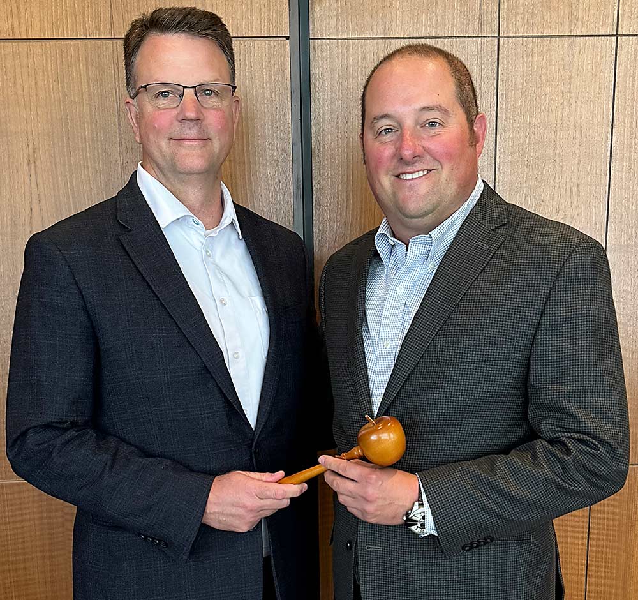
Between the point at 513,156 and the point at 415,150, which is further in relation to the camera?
the point at 513,156

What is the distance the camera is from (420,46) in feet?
4.90

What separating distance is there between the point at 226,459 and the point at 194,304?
0.33 meters

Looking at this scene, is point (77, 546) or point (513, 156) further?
point (513, 156)

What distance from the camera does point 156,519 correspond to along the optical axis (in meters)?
1.39

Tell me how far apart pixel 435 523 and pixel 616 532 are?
1.15 meters

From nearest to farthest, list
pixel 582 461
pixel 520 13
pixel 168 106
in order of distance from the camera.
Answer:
pixel 582 461 → pixel 168 106 → pixel 520 13

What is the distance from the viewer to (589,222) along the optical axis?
81.6 inches

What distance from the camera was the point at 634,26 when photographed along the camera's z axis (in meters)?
1.97

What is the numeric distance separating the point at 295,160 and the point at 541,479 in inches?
45.2

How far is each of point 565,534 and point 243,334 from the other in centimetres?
126

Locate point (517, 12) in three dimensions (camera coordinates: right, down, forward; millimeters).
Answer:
(542, -786, 1976)

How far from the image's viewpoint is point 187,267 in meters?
1.58

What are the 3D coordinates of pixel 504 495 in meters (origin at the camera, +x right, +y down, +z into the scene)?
(0.33, 0.35, 1.29)

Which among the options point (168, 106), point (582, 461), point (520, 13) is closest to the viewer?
point (582, 461)

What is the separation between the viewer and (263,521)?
158cm

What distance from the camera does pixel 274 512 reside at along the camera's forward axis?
5.06ft

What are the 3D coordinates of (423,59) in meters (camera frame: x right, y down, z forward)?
(0.21, -0.49, 1.46)

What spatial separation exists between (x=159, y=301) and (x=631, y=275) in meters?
1.38

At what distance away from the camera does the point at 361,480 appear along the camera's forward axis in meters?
1.30

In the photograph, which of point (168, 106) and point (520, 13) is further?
point (520, 13)

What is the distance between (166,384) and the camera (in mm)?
1471

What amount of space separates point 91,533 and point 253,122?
116 cm
